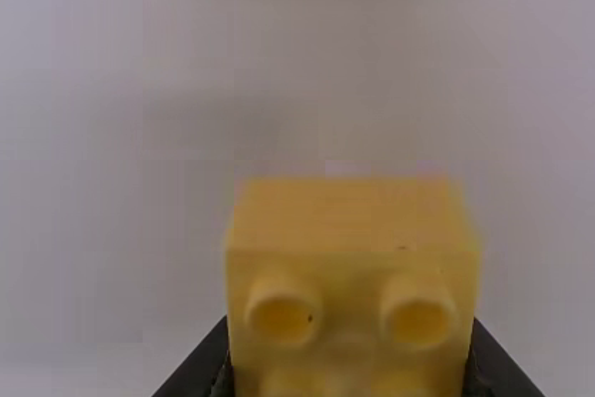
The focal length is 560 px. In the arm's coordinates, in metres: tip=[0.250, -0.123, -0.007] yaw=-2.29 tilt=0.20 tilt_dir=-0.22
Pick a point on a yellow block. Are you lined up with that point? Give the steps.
Yellow block: at (351, 223)
Going straight down, the gripper lands at: (340, 344)
Error right in the image ≈ 0.002 m
Error up in the image ≈ 0.025 m
Image right, in the arm's axes = (cos(yaw), sin(yaw)) = (cos(-2.29), sin(-2.29)) = (-0.659, -0.752)
Image up, in the arm's axes = (-sin(yaw), cos(yaw)) = (0.752, -0.659)
Move = error right × image right + error up × image up = 0.002 × (-0.659, -0.752) + 0.025 × (0.752, -0.659) = (0.017, -0.018) m
New position = tip + move = (0.250, -0.123) + (0.017, -0.018) = (0.267, -0.141) m
Length of the move = √(0.017² + (-0.018)²) = 0.025 m
Lined up (within 0.02 m)? 0.025 ≥ 0.02, so no
